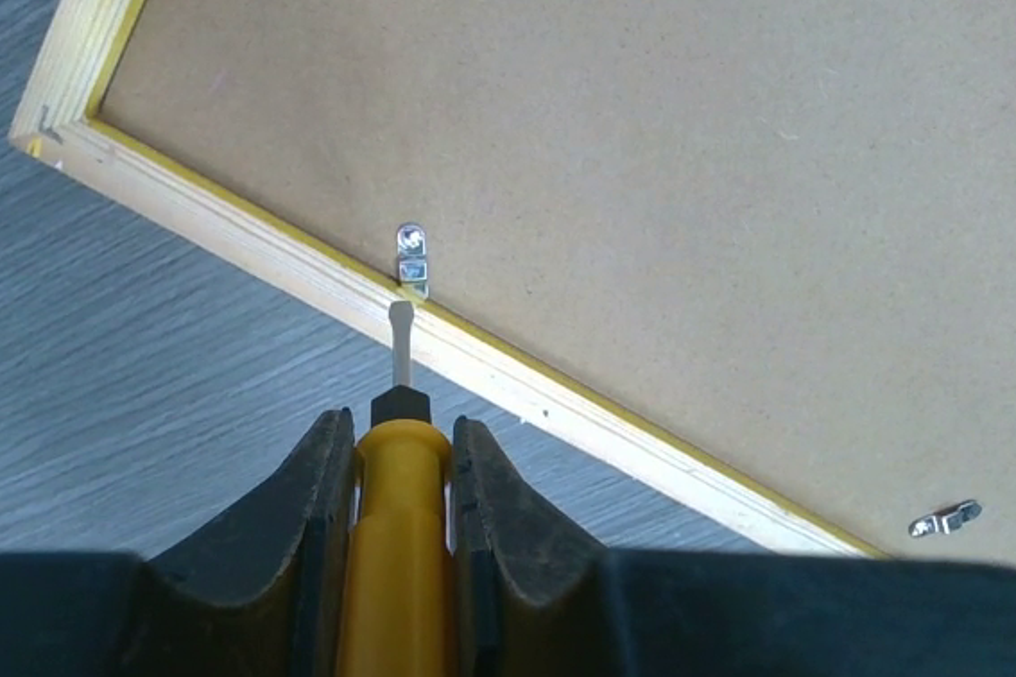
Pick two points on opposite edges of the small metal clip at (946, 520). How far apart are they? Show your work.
Actual size ≈ 2.4 cm
Opposite edges: (910, 535), (980, 507)
Size in the image = √((980 - 910)² + (535 - 507)²) = 75 px
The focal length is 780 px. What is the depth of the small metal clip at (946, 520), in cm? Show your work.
Depth = focal length · actual size / size in the image = 780 · 2.4 / 75 = 25.0 cm
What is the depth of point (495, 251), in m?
0.224
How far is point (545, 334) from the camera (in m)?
0.234
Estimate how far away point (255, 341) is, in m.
0.241
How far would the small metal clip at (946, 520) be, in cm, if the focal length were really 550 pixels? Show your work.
Depth = focal length · actual size / size in the image = 550 · 2.4 / 75 = 17.6 cm
